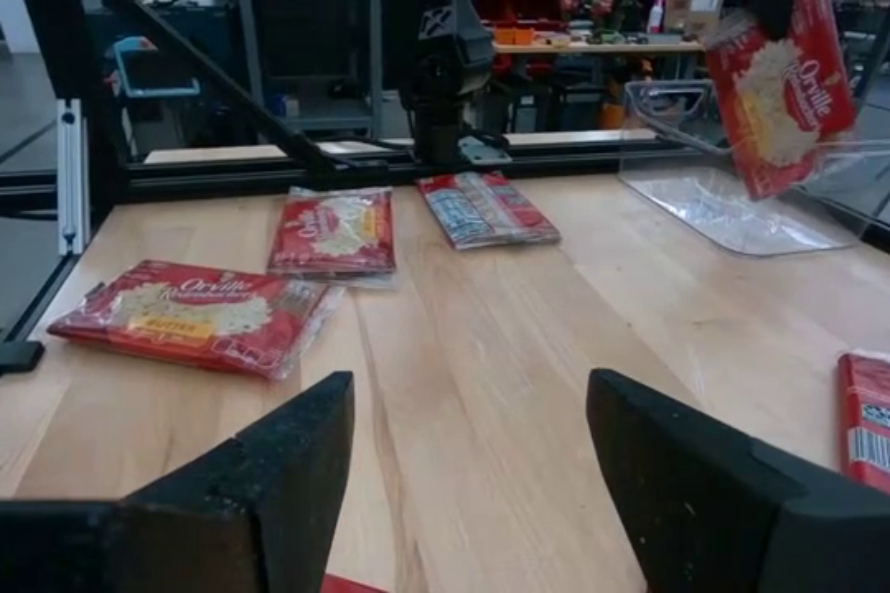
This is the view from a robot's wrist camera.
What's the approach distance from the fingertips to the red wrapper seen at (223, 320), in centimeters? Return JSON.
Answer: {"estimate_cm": 22.9}
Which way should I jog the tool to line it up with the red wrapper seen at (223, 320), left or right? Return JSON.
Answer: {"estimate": "left"}
